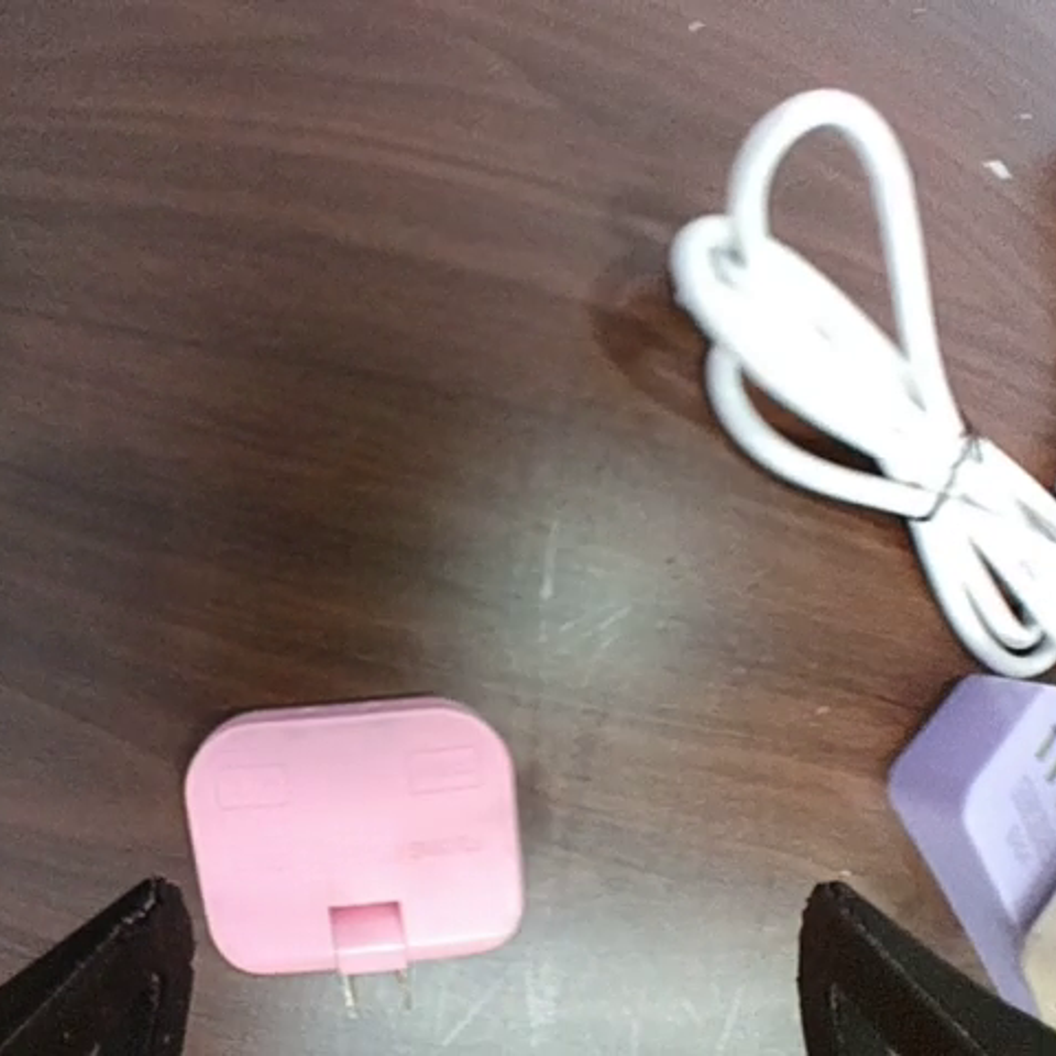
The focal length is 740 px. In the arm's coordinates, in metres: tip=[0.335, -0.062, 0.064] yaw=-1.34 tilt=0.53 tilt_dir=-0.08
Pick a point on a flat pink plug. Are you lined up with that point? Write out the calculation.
Flat pink plug: pixel (355, 837)
Where the gripper would land: (453, 833)
Offset right in the picture ≈ -0.020 m
Offset up in the picture ≈ -0.001 m
Picture right, in the arm's axes = (cos(yaw), sin(yaw)) = (cos(-1.34), sin(-1.34)) = (0.229, -0.973)
Picture up, in the arm's axes = (-sin(yaw), cos(yaw)) = (0.973, 0.229)
Move = offset right * picture right + offset up * picture up = -0.020 * (0.229, -0.973) + (-0.001) * (0.973, 0.229) = (-0.006, 0.019) m
Target = tip + move = (0.335, -0.062) + (-0.006, 0.019) = (0.329, -0.043) m
Distance to move = sqrt((-0.006)^2 + 0.019^2) = 0.01992 m
Lined up (within 0.02 m)? 0.01992 < 0.02, so yes
